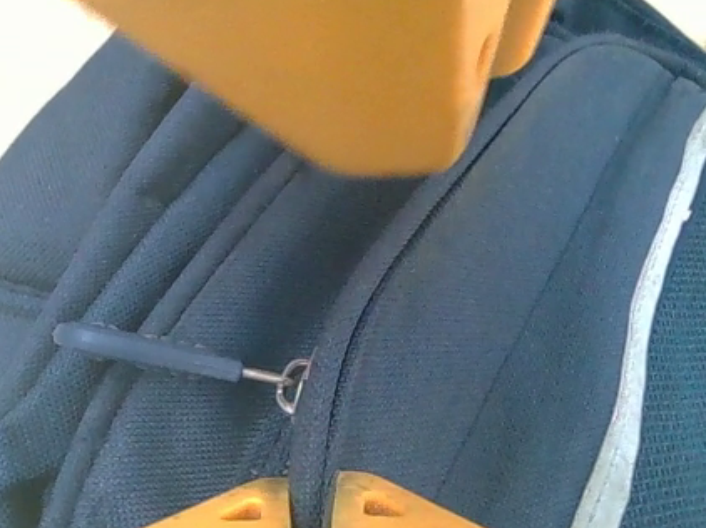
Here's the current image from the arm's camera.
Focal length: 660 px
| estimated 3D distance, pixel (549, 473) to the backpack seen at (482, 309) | 3.4 centimeters |
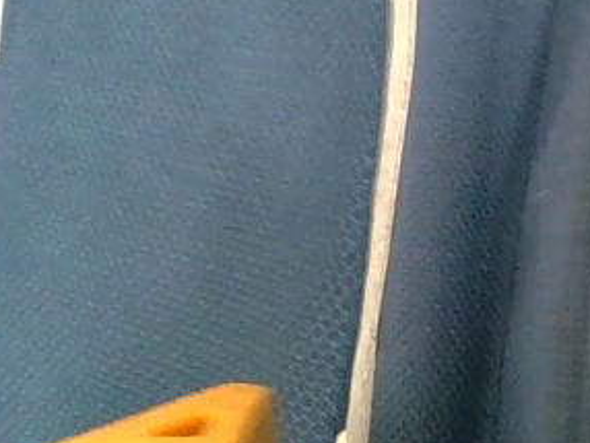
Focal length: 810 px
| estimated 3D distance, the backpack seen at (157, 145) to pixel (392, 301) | 5.4 centimeters |
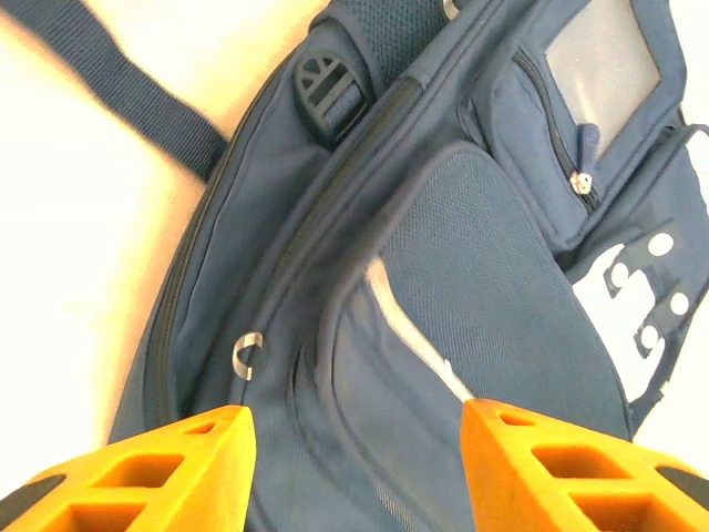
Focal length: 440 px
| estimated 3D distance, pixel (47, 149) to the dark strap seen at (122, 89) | 3.7 centimeters |
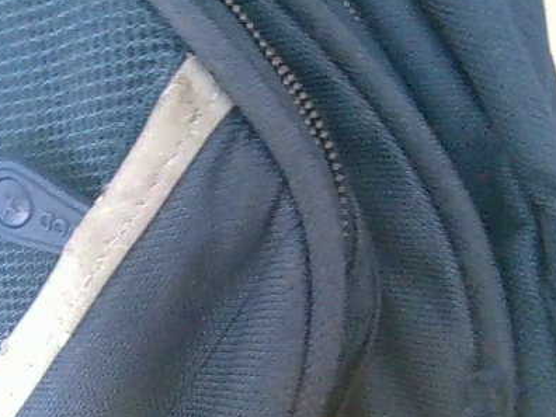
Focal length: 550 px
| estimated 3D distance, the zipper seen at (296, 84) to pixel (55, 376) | 6.4 centimeters |
